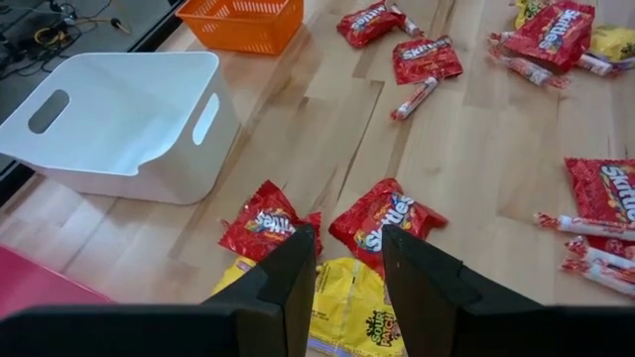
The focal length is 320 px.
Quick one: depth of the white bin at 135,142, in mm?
Close to 373 millimetres.
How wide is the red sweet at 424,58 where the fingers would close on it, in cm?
Maybe 7.2 centimetres.
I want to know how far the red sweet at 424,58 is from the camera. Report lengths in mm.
Approximately 375 millimetres.
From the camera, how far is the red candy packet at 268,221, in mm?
It's 277 millimetres away.
